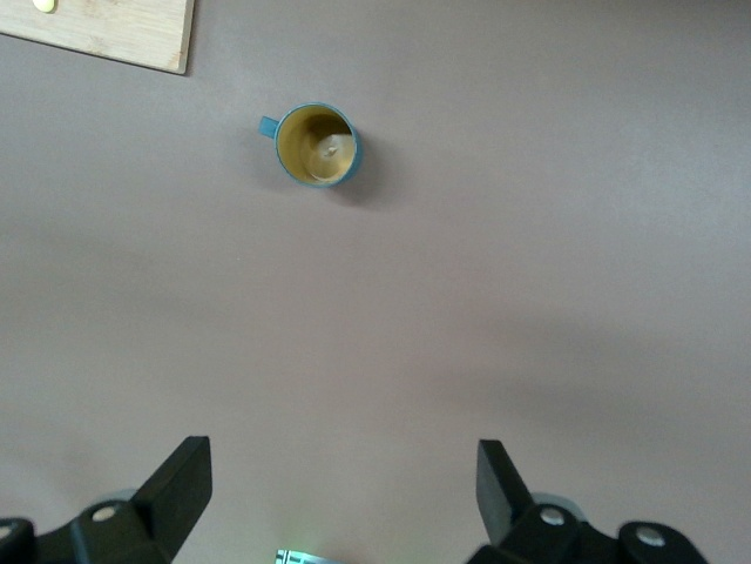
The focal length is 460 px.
Input: With respect to the gripper, is the cup located at column 317, row 141 located on the left or on the right? Answer in JSON.
Output: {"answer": "left"}
Input: What's the vertical misalignment between the gripper heading and the cup located at column 317, row 141, seen in the wrist cam? (in inches) Round it. Answer in JSON. Count up as positive.
Output: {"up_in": 7}
Input: Work out how far the cup located at column 317, row 141 is from the camera's viewpoint. (in inches) Round it. Answer in JSON.
Output: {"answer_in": 21}
